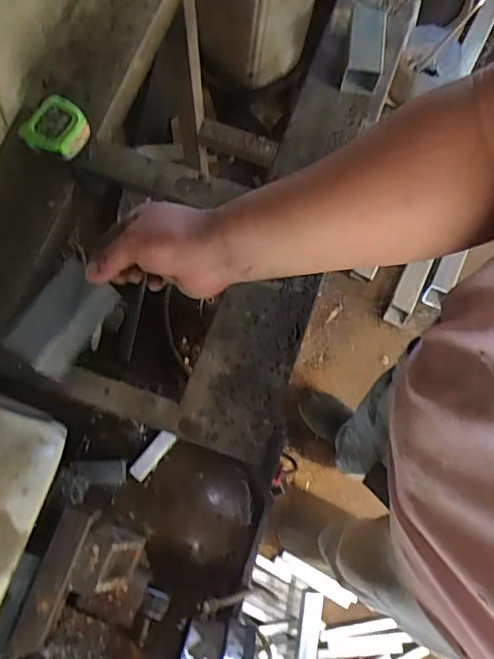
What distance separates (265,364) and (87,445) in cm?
29.0

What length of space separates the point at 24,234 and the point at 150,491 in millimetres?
344

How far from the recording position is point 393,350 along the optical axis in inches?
54.42

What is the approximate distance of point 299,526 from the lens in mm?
1278

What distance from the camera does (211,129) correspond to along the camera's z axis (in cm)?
114.2

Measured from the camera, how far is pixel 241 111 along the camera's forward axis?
1493mm

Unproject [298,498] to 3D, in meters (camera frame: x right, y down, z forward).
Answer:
(0.127, 0.415, 1.291)

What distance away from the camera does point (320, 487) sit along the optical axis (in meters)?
1.298

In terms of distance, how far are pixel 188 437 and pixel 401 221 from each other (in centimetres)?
28.9

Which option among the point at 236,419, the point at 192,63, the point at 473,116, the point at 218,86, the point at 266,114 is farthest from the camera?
the point at 266,114

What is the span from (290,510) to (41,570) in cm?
92.9

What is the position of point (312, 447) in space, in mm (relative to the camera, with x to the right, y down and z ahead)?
(164, 294, 1306)

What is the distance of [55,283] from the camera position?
48.9cm

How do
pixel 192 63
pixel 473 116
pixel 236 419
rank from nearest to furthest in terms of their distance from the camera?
1. pixel 473 116
2. pixel 236 419
3. pixel 192 63

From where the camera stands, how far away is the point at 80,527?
1.488 ft

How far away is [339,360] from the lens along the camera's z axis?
4.513ft

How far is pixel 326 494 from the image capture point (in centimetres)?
129.0

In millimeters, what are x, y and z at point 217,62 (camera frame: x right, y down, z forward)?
(-76, -682, 1340)

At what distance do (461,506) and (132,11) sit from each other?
2.096ft

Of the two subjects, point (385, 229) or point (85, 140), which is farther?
point (85, 140)

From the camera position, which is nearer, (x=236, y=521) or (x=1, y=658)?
(x=1, y=658)

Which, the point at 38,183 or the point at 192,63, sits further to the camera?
the point at 192,63

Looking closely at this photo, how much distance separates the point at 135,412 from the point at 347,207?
0.292 meters
